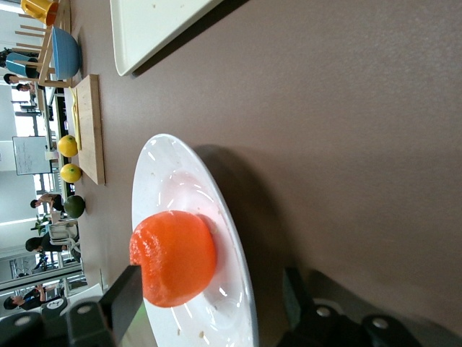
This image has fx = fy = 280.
Operator: Should the end effector go left or right so it's aligned with the white plate near (172, 180)?
Robot: Left
Operator: What offset, measured in the gripper's frame, separates the fingertips from the orange near (172, 247)?
Robot: Left by 3 cm, up by 0 cm, forward by 4 cm
Operator: Along the approach vector, what's the offset from the TCP to the white plate near (172, 180)?
Robot: Around 10 cm
